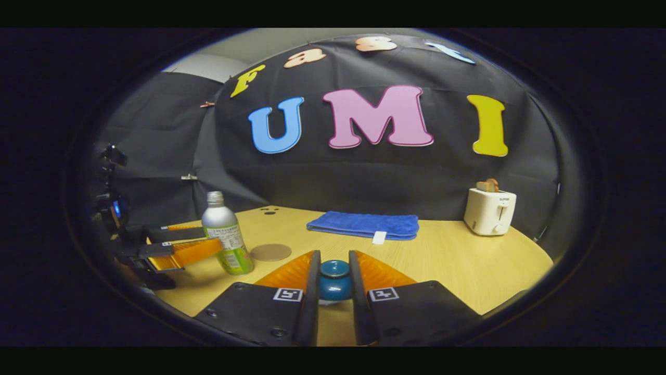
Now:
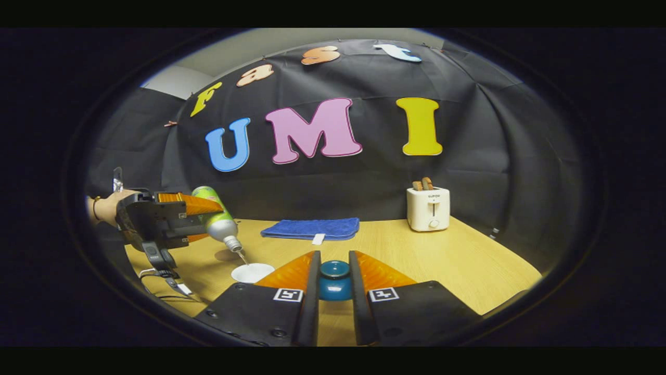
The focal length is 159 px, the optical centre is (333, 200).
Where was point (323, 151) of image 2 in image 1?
[391, 138]
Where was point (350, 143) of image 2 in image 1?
[422, 133]
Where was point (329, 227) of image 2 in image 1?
[389, 225]
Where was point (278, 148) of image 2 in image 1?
[337, 130]
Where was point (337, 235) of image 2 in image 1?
[399, 234]
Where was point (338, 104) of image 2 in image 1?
[407, 91]
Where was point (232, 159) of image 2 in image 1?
[279, 140]
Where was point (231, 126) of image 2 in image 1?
[280, 105]
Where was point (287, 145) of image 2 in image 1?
[349, 128]
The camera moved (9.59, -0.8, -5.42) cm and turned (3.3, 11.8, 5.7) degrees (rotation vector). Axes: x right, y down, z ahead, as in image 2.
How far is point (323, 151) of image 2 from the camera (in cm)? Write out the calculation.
In image 1: (391, 138)
Lens distortion: too large to triangulate
Depth by eye ≈ 50.7 cm
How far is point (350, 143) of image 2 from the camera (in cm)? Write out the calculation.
In image 1: (422, 133)
Lens distortion: too large to triangulate
Depth by eye ≈ 48.1 cm
